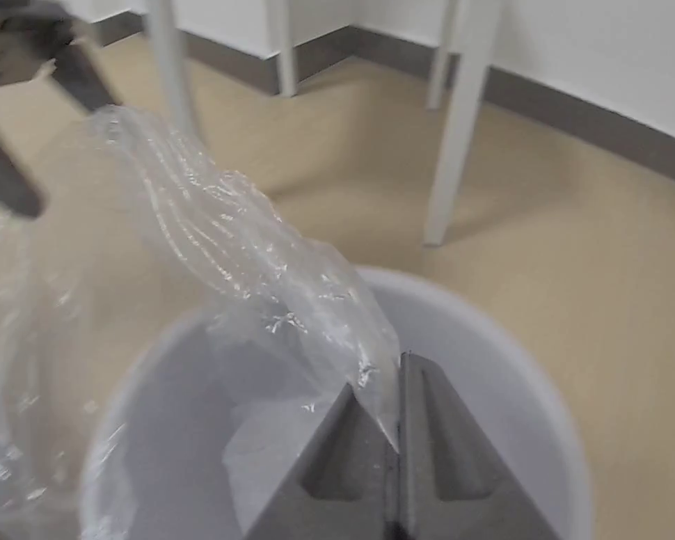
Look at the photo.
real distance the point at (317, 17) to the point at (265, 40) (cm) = 15.1
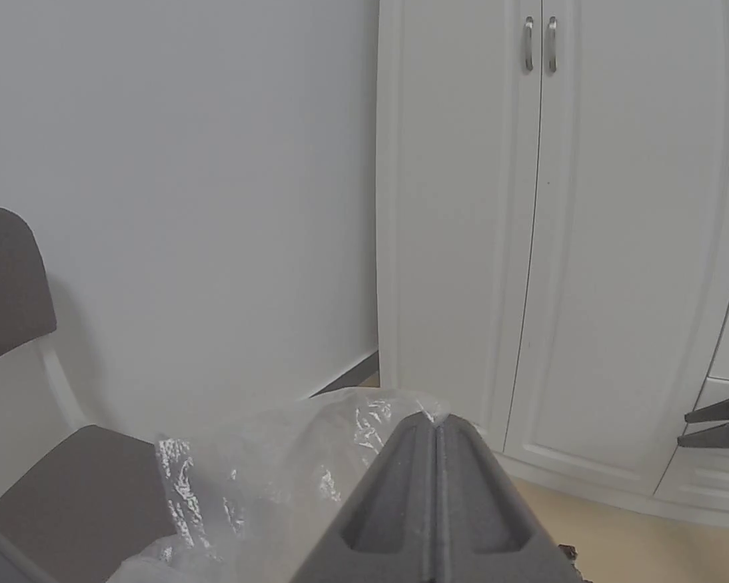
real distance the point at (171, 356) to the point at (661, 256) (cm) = 101.0
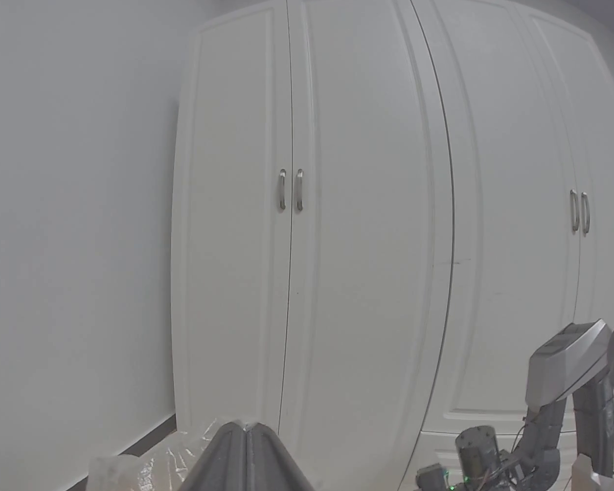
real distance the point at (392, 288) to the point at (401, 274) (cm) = 4.0
